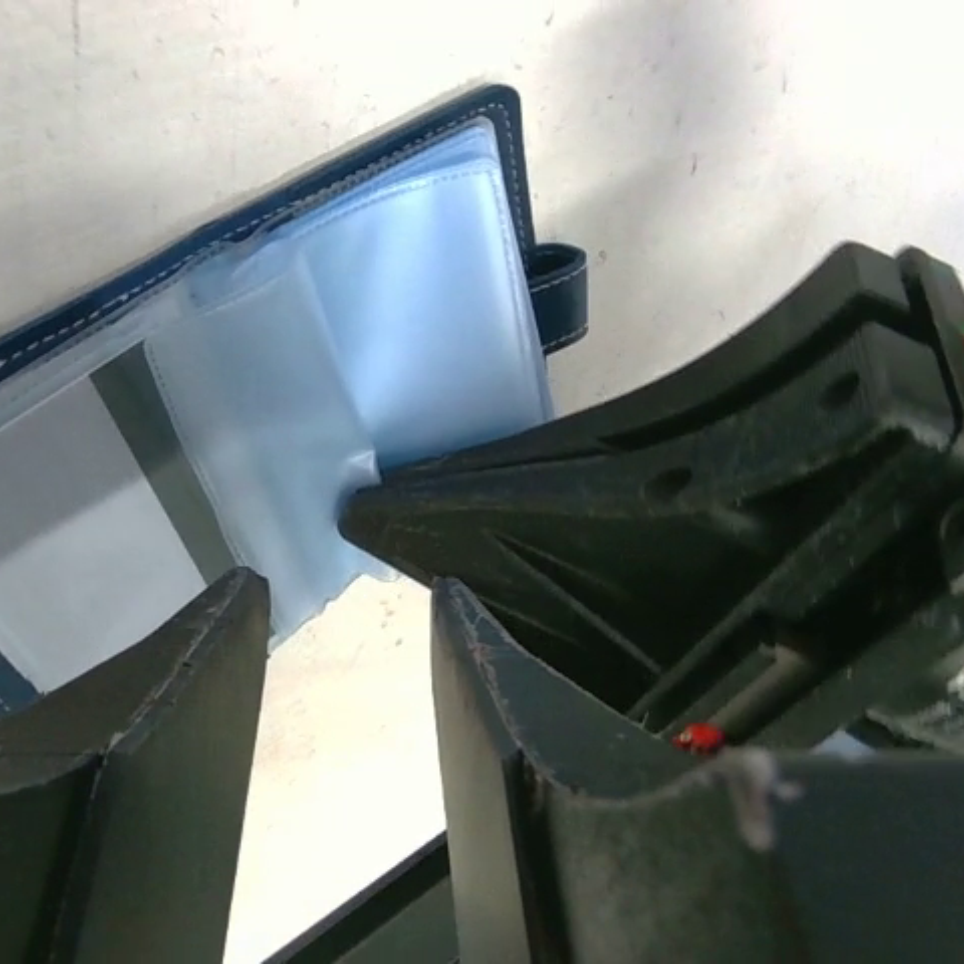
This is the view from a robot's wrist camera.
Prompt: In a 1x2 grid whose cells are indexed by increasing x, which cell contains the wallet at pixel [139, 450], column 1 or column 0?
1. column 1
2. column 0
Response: 2

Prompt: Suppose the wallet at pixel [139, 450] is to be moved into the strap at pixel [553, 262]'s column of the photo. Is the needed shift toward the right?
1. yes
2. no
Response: 1

